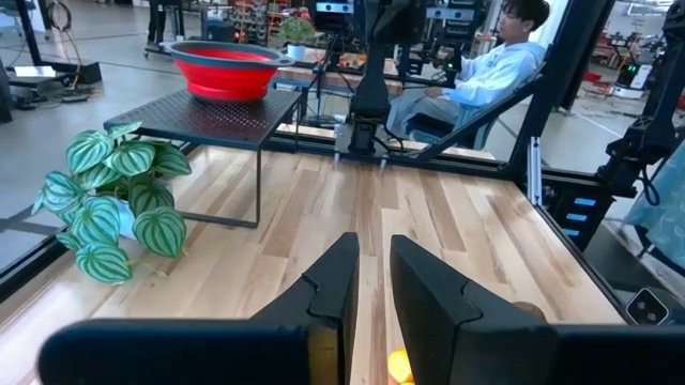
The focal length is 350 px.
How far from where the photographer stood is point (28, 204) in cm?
194.7

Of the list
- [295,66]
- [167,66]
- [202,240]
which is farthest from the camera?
[167,66]

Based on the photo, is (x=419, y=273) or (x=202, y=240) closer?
(x=419, y=273)

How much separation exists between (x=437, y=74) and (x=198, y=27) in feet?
14.930

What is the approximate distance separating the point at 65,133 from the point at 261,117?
3193mm

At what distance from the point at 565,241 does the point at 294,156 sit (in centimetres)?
56.3

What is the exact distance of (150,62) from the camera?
207.94 inches

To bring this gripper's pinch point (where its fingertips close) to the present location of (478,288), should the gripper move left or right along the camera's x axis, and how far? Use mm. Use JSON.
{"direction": "right", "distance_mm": 17}

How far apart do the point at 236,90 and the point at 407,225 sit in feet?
1.213

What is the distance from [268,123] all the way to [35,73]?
432.9cm

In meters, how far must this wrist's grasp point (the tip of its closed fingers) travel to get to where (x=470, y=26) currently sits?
0.341

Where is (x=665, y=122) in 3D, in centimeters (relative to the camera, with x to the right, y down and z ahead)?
(67.6, -15.4, 72.4)

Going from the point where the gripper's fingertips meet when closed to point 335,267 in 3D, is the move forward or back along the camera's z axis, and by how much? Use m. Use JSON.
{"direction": "back", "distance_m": 0.029}

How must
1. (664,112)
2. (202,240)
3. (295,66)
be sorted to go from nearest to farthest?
(202,240) < (664,112) < (295,66)

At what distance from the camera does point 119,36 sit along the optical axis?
5.516 metres

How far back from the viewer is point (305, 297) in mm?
67

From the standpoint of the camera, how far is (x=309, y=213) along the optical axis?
587 mm

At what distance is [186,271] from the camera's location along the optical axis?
0.433m

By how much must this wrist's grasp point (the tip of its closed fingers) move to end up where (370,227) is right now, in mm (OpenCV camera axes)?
(33, 33, 464)

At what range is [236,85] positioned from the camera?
1.889 ft

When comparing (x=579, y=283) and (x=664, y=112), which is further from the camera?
(x=664, y=112)

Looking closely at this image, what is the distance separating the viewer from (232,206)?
1.886 ft

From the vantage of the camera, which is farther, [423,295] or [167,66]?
[167,66]

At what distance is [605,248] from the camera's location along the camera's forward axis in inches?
93.21

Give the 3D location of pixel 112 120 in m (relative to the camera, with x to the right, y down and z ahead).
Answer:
(-0.321, -0.104, 0.475)

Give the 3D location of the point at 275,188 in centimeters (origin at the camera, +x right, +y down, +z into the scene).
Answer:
(-12.9, -1.2, 64.9)

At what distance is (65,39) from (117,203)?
5.766 meters
